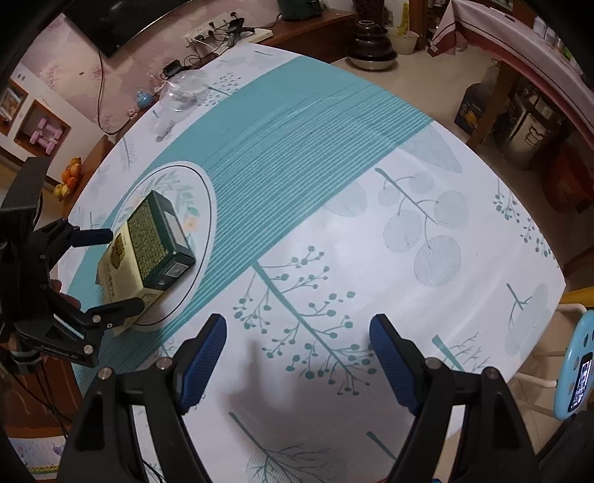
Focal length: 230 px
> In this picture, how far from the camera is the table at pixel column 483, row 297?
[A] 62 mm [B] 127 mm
B
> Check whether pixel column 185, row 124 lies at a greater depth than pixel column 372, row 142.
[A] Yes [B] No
A
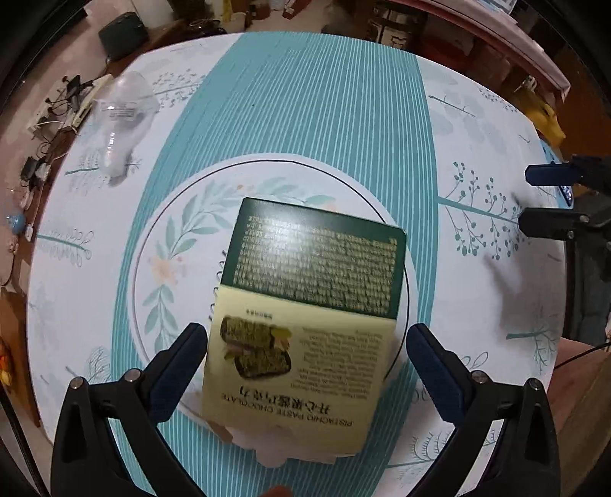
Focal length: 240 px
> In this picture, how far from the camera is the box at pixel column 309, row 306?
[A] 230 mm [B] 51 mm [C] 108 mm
C
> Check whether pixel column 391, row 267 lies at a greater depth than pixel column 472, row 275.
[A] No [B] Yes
A
